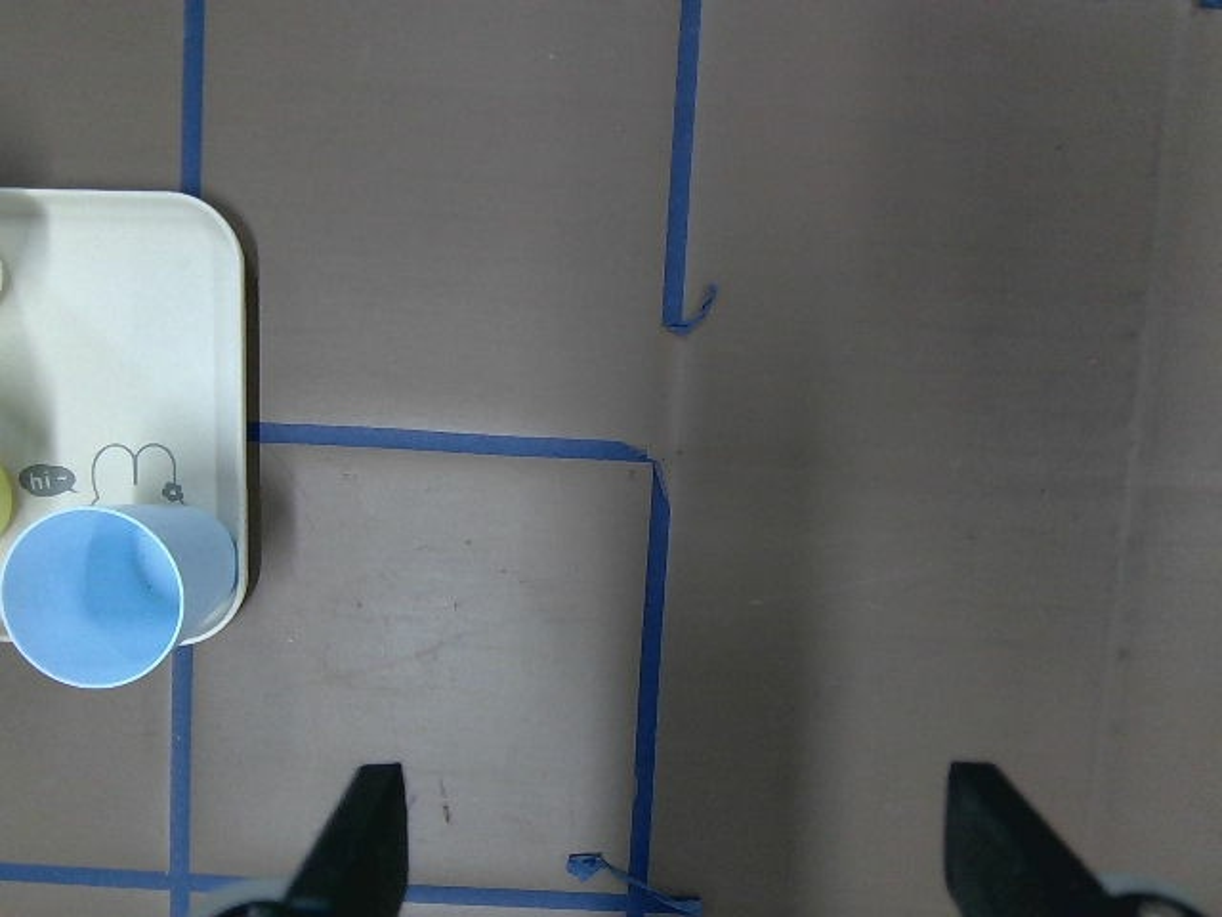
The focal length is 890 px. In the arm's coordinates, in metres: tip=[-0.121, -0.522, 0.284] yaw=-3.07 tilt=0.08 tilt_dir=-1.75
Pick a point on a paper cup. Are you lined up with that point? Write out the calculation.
Paper cup: pixel (107, 587)
Spot straight below the gripper: (634, 553)
Offset right in the picture ≈ -0.254 m
Offset up in the picture ≈ -0.008 m
Picture right, in the arm's axes = (cos(yaw), sin(yaw)) = (cos(-3.07), sin(-3.07)) = (-0.997, -0.072)
Picture up, in the arm's axes = (-sin(yaw), cos(yaw)) = (0.072, -0.997)
Move = offset right × picture right + offset up × picture up = -0.254 × (-0.997, -0.072) + (-0.008) × (0.072, -0.997) = (0.253, 0.026) m
Goal = tip + move = (-0.121, -0.522) + (0.253, 0.026) = (0.132, -0.496) m
Distance to move = √(0.253² + 0.026²) = 0.254 m
Lined up (within 0.02 m)? 0.254 ≥ 0.02, so no
